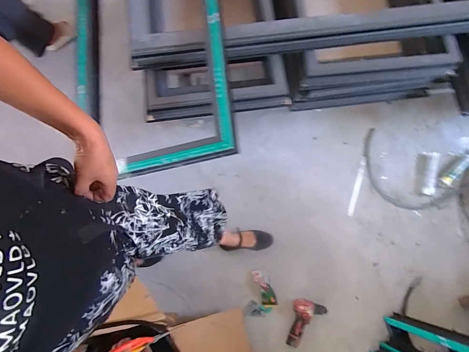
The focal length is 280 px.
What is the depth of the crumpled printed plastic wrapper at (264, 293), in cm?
130.0
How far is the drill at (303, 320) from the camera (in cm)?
128.0
